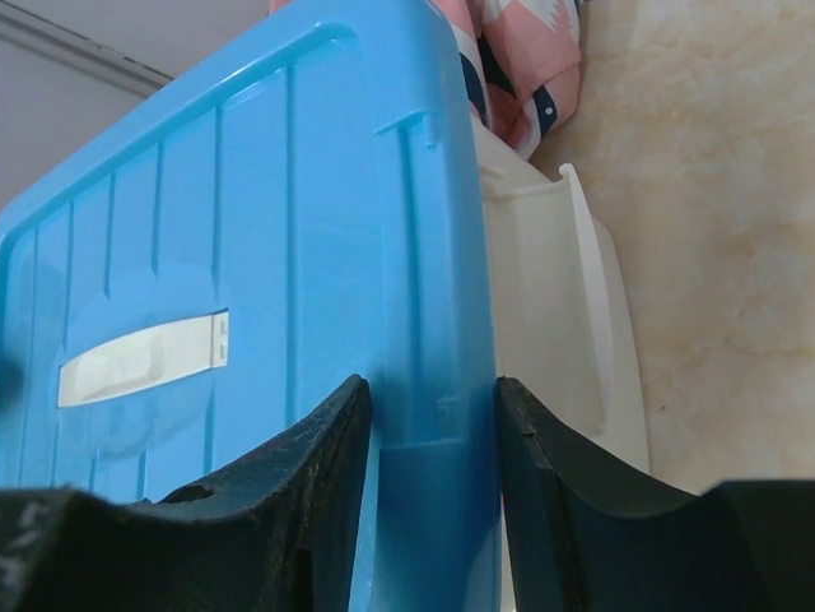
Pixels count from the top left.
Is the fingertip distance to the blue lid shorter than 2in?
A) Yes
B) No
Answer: B
